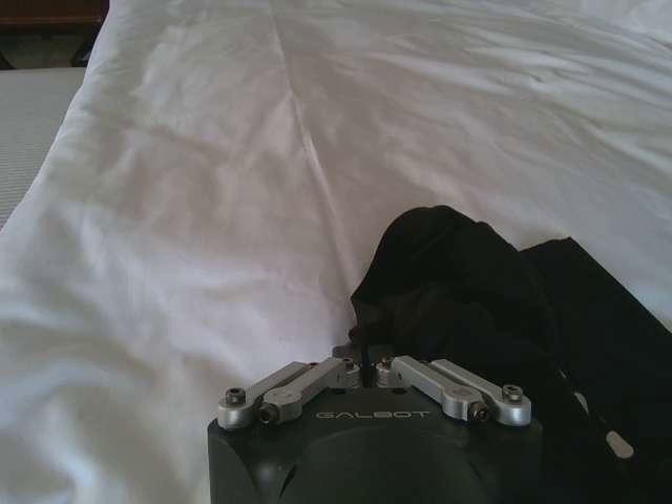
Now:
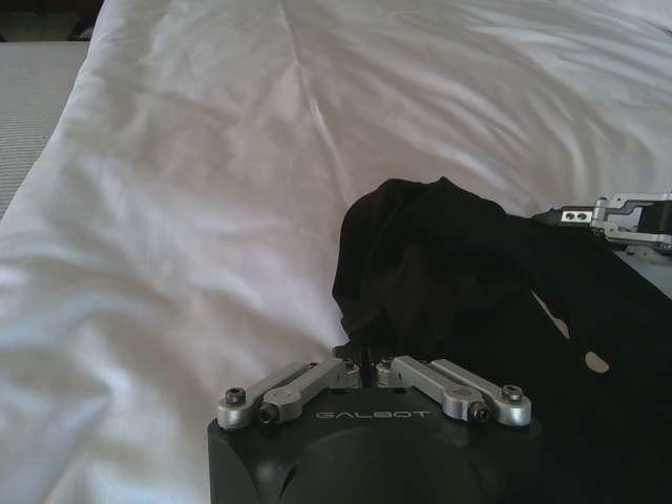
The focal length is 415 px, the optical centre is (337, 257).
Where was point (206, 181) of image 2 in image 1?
[191, 228]
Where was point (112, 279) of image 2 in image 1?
[86, 345]
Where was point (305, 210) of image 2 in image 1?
[294, 261]
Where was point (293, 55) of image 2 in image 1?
[287, 84]
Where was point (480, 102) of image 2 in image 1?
[482, 131]
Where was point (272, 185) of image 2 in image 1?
[261, 232]
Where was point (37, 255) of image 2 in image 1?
[6, 318]
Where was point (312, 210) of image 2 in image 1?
[302, 261]
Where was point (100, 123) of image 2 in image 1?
[85, 163]
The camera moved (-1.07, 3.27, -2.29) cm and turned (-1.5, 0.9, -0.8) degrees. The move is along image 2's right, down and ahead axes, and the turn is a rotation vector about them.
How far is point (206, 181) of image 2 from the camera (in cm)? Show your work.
Same point in image 1: (191, 228)
Lens distortion: small
Without the rotation = (191, 228) rotated by (1.5, -0.9, 0.8) degrees = (184, 215)
Shift in y = 215 − 181 = 34 px
Pixels from centre = 215 − 257 = -42 px
Depth = (focal length × move down − pixels from centre × move ahead) / shift = (415 × 3.27 − (-42) × (-2.29)) / 34 = (1357.05 − 96.18) / 34 = 1260.87 / 34 = 37.1 cm
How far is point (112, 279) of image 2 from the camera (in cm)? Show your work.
Same point in image 1: (86, 345)
Lens distortion: small
Without the rotation = (86, 345) rotated by (1.5, -0.9, 0.8) degrees = (77, 331)
Shift in y = 331 − 279 = 52 px
Pixels from centre = 331 − 257 = 74 px
Depth = (focal length × move down − pixels from centre × move ahead) / shift = (415 × 3.27 − 74 × (-2.29)) / 52 = (1357.05 − (-169.46)) / 52 = 1526.51 / 52 = 29.4 cm
